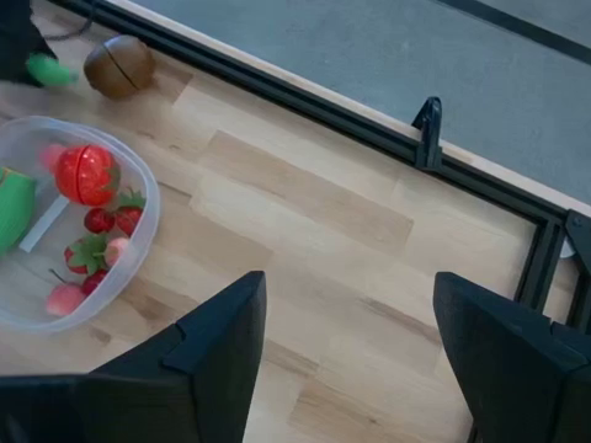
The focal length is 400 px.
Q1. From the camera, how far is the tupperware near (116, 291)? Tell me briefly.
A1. 334mm, roughly.

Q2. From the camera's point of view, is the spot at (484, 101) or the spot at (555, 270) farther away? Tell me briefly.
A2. It would be the spot at (484, 101).

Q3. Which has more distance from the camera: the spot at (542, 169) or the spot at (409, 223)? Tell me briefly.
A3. The spot at (542, 169) lies farther out.

